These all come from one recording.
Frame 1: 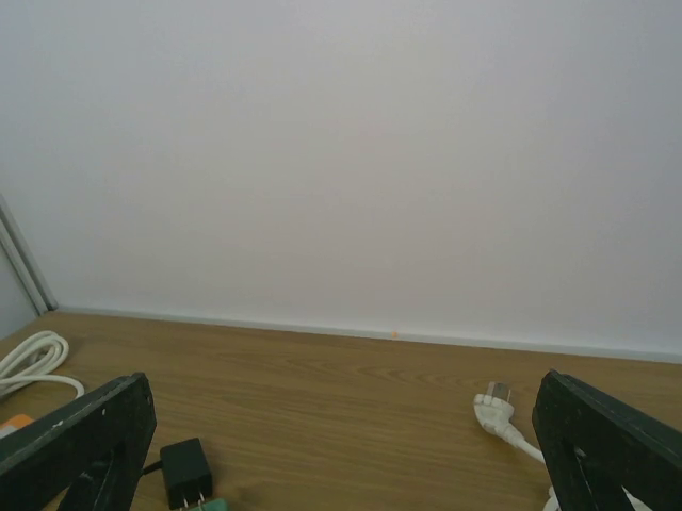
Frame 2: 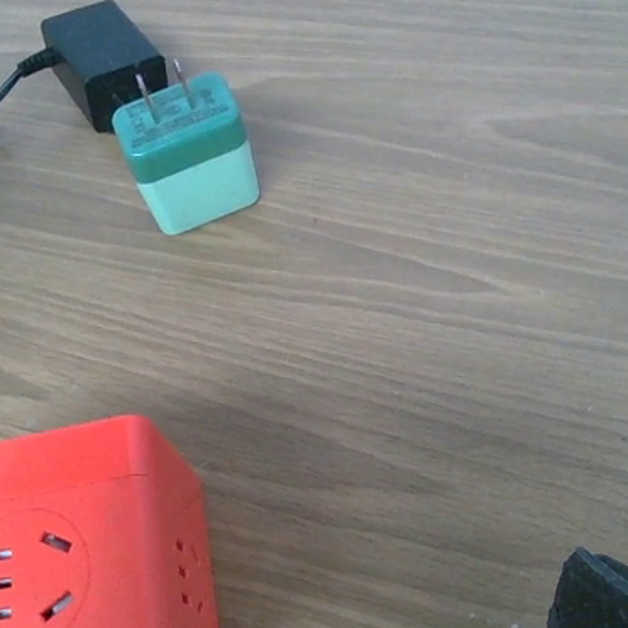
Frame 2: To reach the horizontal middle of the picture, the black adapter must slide right.
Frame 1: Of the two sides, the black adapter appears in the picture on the left.
